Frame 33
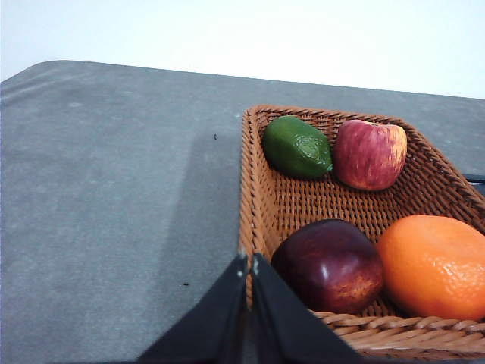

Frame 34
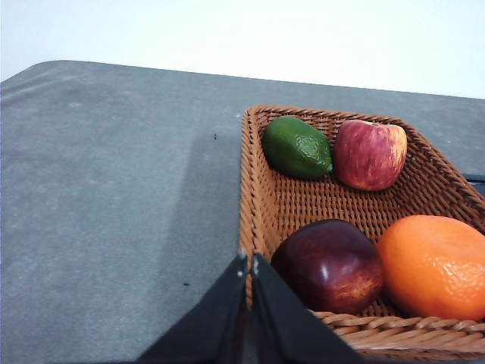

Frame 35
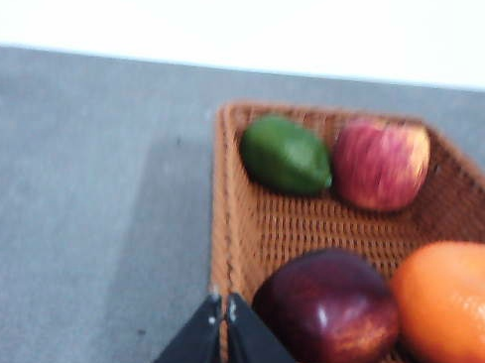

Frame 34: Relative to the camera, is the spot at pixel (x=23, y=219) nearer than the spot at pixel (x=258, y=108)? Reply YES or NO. YES
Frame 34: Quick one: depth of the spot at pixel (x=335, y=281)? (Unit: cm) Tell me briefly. Maybe 19.3 cm.
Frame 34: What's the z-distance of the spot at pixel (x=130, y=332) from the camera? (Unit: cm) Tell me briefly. It's 22.2 cm away.
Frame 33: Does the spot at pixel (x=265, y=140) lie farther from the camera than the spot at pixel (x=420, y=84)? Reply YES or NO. NO
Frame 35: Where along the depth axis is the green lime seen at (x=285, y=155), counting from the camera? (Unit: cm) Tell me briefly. Estimated at 35.1 cm.
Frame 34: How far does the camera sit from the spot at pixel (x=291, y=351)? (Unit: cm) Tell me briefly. Somewhere near 7.1 cm.
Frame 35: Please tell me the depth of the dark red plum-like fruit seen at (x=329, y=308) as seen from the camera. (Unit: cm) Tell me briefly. It's about 19.6 cm away.
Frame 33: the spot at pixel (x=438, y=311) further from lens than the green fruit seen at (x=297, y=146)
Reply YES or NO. NO
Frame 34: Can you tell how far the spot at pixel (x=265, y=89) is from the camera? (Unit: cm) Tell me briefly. Somewhere near 66.1 cm.
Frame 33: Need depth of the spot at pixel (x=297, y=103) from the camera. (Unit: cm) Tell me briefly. I'd estimate 61.0 cm.
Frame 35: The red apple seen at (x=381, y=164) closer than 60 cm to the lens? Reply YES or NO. YES
